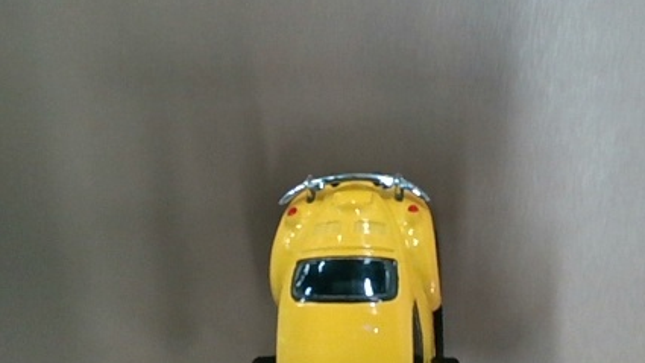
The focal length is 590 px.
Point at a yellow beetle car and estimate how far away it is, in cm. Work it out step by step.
Position in the image: (354, 283)
Edges: (276, 349), (434, 349)
Apparent size = 434 - 276 = 158 px
True size ~ 4.0 cm
Depth = focal length * true size / apparent size = 590 * 4.0 / 158 = 14.9 cm
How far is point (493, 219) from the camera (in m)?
0.17
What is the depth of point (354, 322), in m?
0.14
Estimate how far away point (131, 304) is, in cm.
17.8
